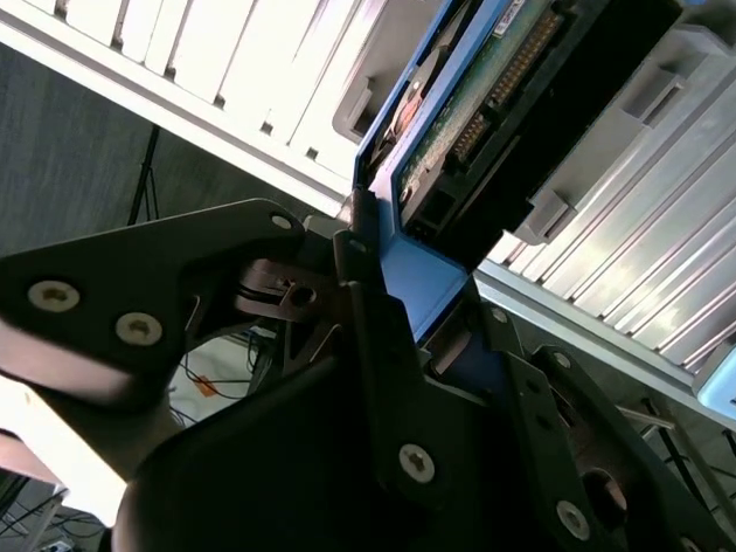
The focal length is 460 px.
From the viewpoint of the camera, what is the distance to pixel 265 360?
121.2 centimetres

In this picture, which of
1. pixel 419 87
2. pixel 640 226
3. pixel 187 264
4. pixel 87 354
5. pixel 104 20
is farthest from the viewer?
pixel 640 226

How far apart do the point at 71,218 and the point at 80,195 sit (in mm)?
84

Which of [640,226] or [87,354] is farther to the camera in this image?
[640,226]

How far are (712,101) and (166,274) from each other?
0.412 metres

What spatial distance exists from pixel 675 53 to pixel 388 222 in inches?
11.95

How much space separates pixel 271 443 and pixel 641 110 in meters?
0.357

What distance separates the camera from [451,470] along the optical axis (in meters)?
0.070

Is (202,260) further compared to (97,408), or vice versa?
(202,260)

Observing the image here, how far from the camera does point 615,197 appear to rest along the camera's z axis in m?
0.382

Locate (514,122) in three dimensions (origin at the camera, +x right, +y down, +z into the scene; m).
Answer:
(0.035, -0.037, 0.110)

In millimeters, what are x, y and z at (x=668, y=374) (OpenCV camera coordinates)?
(321, 105, 489)

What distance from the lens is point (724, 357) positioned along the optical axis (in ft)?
1.409

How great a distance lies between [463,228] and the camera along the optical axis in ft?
0.411

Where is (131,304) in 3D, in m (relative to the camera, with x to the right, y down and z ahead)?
(-0.037, 0.004, 0.071)

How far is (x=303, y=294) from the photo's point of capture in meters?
0.111

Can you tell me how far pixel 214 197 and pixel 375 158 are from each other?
1091mm

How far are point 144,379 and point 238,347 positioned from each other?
1.358 metres

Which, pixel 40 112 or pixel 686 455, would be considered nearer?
pixel 40 112

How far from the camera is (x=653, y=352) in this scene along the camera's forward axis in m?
0.469

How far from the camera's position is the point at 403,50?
0.319 m

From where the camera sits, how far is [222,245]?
0.305ft

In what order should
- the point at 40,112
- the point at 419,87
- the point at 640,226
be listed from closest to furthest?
the point at 419,87
the point at 640,226
the point at 40,112
